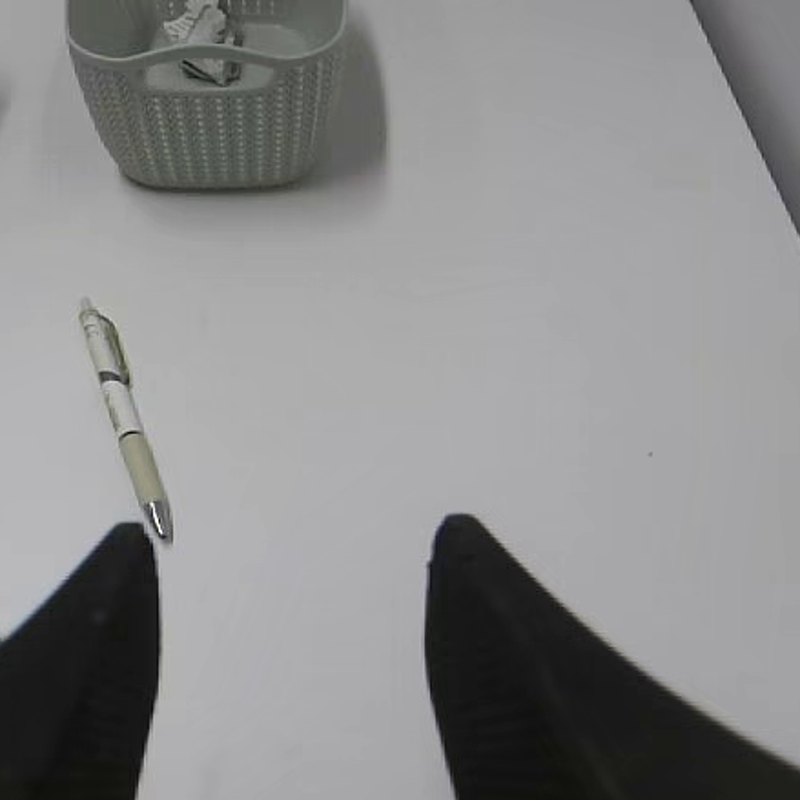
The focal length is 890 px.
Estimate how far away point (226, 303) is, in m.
0.464
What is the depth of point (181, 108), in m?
0.464
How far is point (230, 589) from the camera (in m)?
0.367
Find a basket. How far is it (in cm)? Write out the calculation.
Position in the image: (179, 132)
Opposite edges: (84, 94), (336, 94)
Apparent size = 336 - 84 = 252 px
Physical size ≈ 13.3 cm
Distance = focal length × physical size / apparent size = 890 × 13.3 / 252 = 47.0 cm
